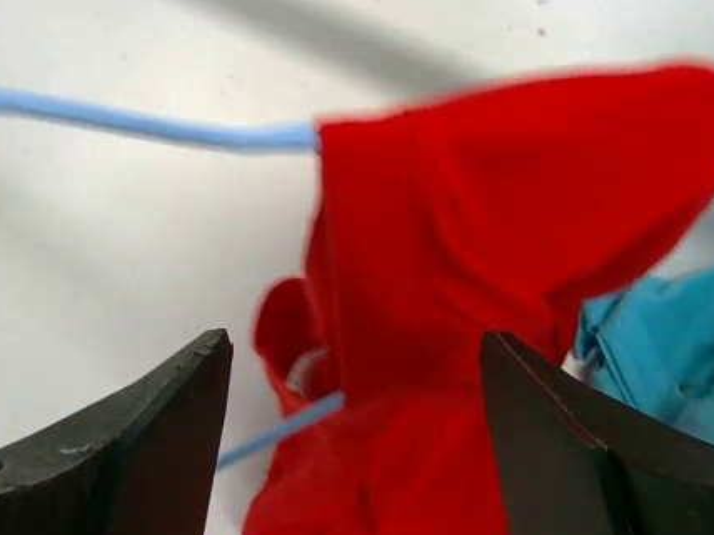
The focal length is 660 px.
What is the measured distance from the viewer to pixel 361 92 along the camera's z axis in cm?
49.7

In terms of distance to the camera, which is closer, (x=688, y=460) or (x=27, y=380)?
(x=688, y=460)

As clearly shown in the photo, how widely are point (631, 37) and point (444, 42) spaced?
0.145 meters

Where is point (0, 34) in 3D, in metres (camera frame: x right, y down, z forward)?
(-0.286, -0.188, 0.518)

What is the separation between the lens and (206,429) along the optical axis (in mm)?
131

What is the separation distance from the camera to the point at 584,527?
0.086m

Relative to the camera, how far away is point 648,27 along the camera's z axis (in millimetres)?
498

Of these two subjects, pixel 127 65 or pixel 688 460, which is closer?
pixel 688 460

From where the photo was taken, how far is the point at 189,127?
49.9 centimetres

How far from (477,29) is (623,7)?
0.115 meters

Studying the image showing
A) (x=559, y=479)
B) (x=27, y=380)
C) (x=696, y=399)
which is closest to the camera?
(x=559, y=479)

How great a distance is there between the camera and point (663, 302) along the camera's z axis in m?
0.429

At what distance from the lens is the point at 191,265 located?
0.481 m

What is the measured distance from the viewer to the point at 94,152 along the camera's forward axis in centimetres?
49.9

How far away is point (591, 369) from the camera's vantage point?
44.4cm

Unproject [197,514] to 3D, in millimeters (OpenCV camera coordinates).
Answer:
(-30, 46, 124)

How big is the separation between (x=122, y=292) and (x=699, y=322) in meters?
0.402

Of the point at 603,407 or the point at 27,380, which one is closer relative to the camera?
the point at 603,407

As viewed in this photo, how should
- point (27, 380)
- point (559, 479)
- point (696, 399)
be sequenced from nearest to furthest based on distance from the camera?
point (559, 479) < point (696, 399) < point (27, 380)

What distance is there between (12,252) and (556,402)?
48.5 centimetres

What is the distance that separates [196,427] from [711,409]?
342 mm

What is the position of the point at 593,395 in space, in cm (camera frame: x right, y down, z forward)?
(3.6, 2.0, 10.1)

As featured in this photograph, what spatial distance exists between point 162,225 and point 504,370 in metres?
0.401
